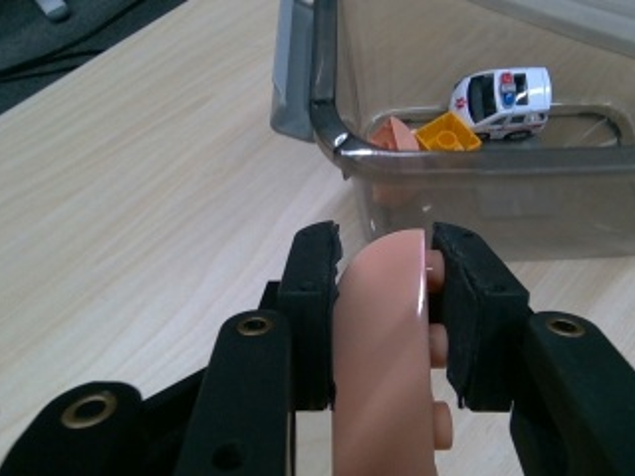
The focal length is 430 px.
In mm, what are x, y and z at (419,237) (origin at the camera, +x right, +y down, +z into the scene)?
(23, 0, 96)

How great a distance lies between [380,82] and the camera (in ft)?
1.110

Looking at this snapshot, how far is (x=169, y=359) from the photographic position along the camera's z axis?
0.262 metres

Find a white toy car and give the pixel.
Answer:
(503, 100)

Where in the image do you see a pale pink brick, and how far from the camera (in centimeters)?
(378, 338), 8.7 centimeters

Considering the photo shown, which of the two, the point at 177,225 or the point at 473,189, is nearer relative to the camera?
the point at 473,189

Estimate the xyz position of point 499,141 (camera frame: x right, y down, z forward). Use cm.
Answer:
(12.9, -6.9, 29.8)

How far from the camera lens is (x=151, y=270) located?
290mm

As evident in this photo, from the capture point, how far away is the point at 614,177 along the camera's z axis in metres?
0.144

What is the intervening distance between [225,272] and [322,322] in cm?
21.5

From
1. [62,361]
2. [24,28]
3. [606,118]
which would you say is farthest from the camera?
[24,28]

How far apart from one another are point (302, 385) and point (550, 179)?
0.119m

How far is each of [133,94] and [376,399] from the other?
35.9 centimetres

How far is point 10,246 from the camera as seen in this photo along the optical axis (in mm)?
311

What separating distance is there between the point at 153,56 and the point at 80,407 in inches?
15.23

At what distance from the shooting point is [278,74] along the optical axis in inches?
7.00

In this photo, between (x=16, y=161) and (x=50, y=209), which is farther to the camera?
(x=16, y=161)

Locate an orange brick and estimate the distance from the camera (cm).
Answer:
(447, 133), 27.9 cm

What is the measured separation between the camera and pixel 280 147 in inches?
12.72

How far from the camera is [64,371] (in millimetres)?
267
